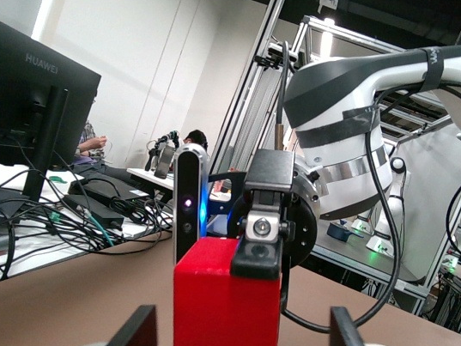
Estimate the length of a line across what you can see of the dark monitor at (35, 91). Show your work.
Real size ≈ 31.4 cm
Edges: (22, 163), (44, 46)
Apparent size = √((44 − 22)² + (163 − 46)²) = 119 px
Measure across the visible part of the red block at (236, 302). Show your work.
Real size ≈ 5.3 cm
Edges: (174, 298), (278, 306)
Apparent size = √((278 − 174)² + (306 − 298)²) = 104 px
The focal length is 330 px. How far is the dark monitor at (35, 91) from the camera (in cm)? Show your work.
Depth = focal length × real size ÷ apparent size = 330 × 31.4 ÷ 119 = 87.1 cm
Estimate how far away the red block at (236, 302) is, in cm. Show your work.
Depth = focal length × real size ÷ apparent size = 330 × 5.3 ÷ 104 = 16.8 cm
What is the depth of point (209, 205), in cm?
31.1
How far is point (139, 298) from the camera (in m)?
0.663
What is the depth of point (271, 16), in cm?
132.0
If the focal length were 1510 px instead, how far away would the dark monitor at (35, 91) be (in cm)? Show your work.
Depth = focal length × real size ÷ apparent size = 1510 × 31.4 ÷ 119 = 398.4 cm
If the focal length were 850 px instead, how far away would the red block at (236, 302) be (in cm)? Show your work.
Depth = focal length × real size ÷ apparent size = 850 × 5.3 ÷ 104 = 43.3 cm
